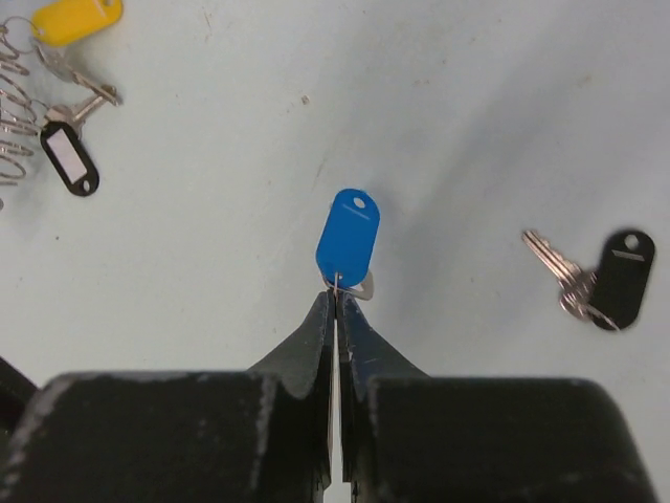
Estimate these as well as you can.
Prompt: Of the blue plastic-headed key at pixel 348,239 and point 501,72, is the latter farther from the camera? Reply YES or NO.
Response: YES

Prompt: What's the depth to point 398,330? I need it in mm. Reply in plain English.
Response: Point 398,330 appears at a camera distance of 216 mm.

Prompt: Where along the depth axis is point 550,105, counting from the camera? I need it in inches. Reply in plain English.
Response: The z-distance from the camera to point 550,105 is 7.5 in.

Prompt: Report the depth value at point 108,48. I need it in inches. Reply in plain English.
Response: Point 108,48 has a depth from the camera of 9.1 in.

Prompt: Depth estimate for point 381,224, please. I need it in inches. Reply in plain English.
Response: The range from the camera to point 381,224 is 8.3 in.

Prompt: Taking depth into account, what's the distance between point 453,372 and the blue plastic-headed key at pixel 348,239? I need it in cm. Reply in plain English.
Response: Measured point to point, point 453,372 and the blue plastic-headed key at pixel 348,239 are 10.1 cm apart.

